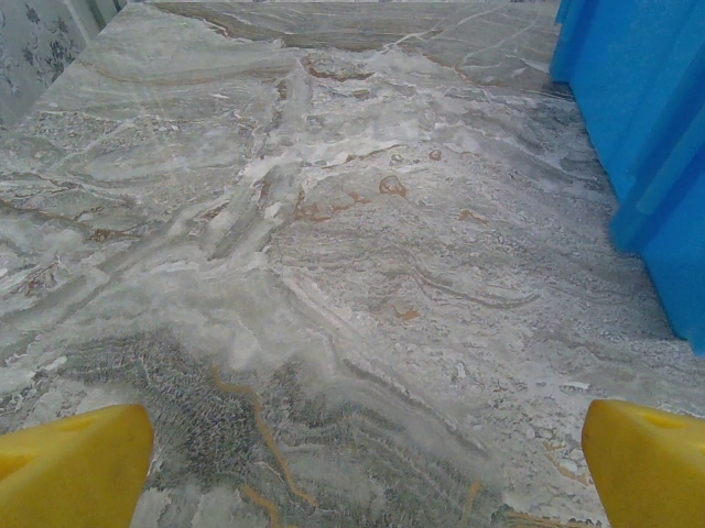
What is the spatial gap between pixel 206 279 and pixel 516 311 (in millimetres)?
131

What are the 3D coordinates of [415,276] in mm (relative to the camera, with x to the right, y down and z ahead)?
(25, 5, 186)

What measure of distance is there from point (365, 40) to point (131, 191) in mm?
201

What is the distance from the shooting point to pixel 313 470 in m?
0.141

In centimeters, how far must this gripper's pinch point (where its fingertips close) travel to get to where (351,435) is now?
5.9

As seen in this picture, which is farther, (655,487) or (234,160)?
(234,160)

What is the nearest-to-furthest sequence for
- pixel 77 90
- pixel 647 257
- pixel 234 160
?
pixel 647 257, pixel 234 160, pixel 77 90

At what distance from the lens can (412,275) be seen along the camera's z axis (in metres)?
0.187

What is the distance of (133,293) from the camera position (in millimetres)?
185

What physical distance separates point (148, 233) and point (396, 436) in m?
0.148

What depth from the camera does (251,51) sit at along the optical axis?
0.311m

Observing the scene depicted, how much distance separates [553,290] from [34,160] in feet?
0.928

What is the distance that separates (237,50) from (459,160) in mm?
193

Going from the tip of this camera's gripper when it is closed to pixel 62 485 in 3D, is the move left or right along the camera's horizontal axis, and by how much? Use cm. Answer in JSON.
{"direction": "left", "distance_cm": 4.8}

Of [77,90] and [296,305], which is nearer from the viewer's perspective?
[296,305]

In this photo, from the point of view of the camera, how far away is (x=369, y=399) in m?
0.155

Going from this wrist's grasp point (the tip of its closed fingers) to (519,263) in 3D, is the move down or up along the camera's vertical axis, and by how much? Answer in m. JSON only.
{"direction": "up", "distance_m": 0.036}

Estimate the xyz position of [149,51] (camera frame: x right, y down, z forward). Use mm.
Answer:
(-155, -159, 317)

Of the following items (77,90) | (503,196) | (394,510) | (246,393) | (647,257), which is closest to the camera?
(394,510)

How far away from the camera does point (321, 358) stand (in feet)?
0.540

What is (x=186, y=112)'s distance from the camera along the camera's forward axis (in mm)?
267

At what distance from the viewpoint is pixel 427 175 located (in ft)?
0.739

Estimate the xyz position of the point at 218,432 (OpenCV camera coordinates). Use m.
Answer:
(-0.048, 0.058, 0.149)

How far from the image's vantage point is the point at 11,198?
0.736 ft

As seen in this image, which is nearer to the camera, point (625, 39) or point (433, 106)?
point (625, 39)

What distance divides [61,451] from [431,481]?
0.107m

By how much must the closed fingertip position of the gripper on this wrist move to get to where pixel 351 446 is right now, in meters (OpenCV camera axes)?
(-0.003, 0.026, 0.052)
